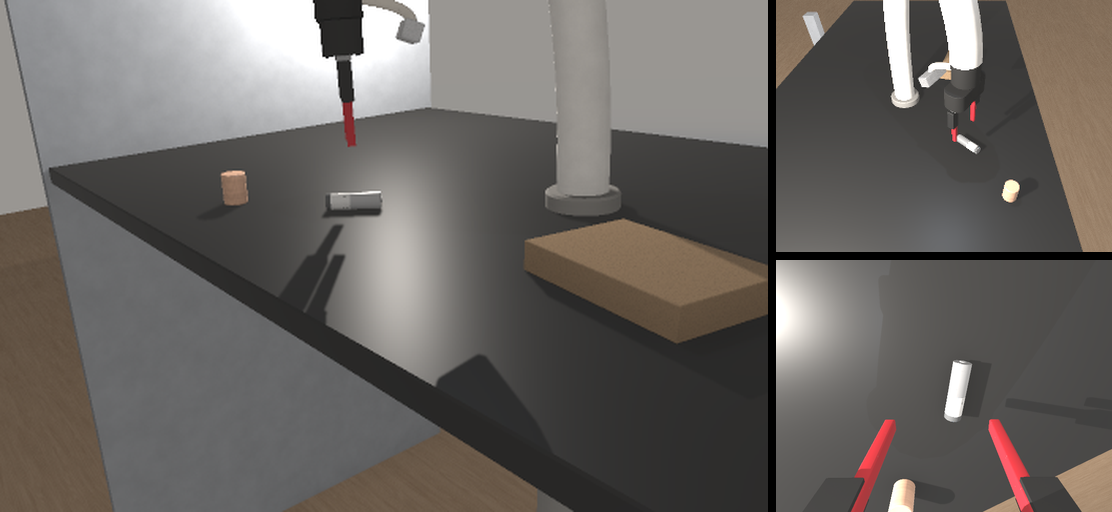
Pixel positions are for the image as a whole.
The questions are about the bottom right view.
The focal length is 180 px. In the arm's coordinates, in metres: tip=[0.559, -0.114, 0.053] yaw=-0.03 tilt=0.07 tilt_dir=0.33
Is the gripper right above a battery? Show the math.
Battery: pixel (957, 390)
Spot straight below the gripper: (938, 387)
Error right in the picture ≈ 0.021 m
Error up in the picture ≈ 0.004 m
Picture right, in the arm's axes = (cos(yaw), sin(yaw)) = (cos(-0.03), sin(-0.03)) = (1.000, -0.030)
Picture up, in the arm's axes = (-sin(yaw), cos(yaw)) = (0.030, 1.000)
Move = error right · picture right + error up · picture up = 0.021 · (1.000, -0.030) + 0.004 · (0.030, 1.000) = (0.021, 0.003) m
Target = tip + move = (0.559, -0.114) + (0.021, 0.003) = (0.580, -0.111) m
Length of the move = √(0.021² + 0.003²) = 0.021 m
Lined up (within 0.02 m)? 0.021 ≥ 0.02, so no
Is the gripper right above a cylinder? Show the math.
Cylinder: pixel (902, 496)
Spot straight below the gripper: (938, 387)
Error right in the picture ≈ -0.050 m
Error up in the picture ≈ -0.144 m
Picture right, in the arm's axes = (cos(yaw), sin(yaw)) = (cos(-0.03), sin(-0.03)) = (1.000, -0.030)
Picture up, in the arm's axes = (-sin(yaw), cos(yaw)) = (0.030, 1.000)
Move = error right · picture right + error up · picture up = -0.050 · (1.000, -0.030) + (-0.144) · (0.030, 1.000) = (-0.054, -0.142) m
Target = tip + move = (0.559, -0.114) + (-0.054, -0.142) = (0.505, -0.256) m
Length of the move = √((-0.054)² + (-0.142)²) = 0.152 m
Lined up (within 0.02 m)? 0.152 ≥ 0.02, so no
